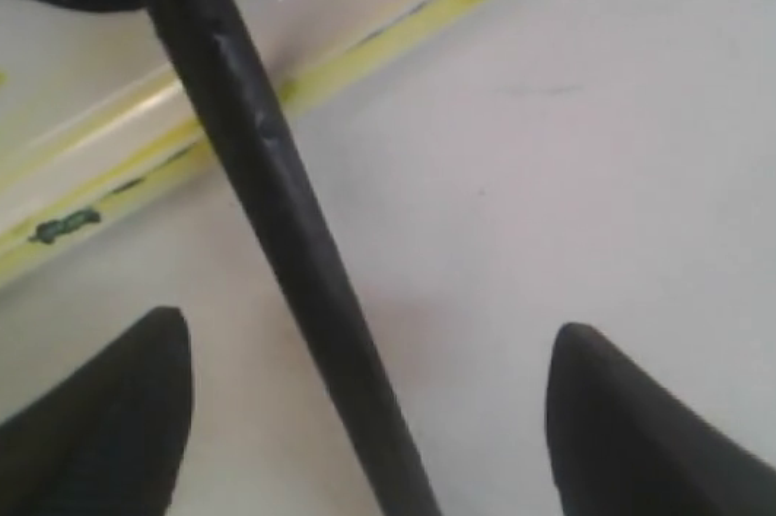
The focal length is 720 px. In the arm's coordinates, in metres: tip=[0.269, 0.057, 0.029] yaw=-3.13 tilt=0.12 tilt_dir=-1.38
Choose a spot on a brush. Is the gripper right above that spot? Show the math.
Brush: at (245, 145)
Going straight down, the gripper lands at: (371, 402)
Offset right in the image ≈ -0.018 m
Offset up in the image ≈ 0.045 m
Image right, in the arm's axes = (cos(yaw), sin(yaw)) = (cos(-3.13), sin(-3.13)) = (-1.000, -0.012)
Image up, in the arm's axes = (-sin(yaw), cos(yaw)) = (0.012, -1.000)
Move = offset right × image right + offset up × image up = -0.018 × (-1.000, -0.012) + 0.045 × (0.012, -1.000) = (0.019, -0.045) m
New position = tip + move = (0.269, 0.057) + (0.019, -0.045) = (0.288, 0.012) m
Length of the move = √(0.019² + (-0.045)²) = 0.049 m
Lined up (within 0.02 m)? 0.049 ≥ 0.02, so no
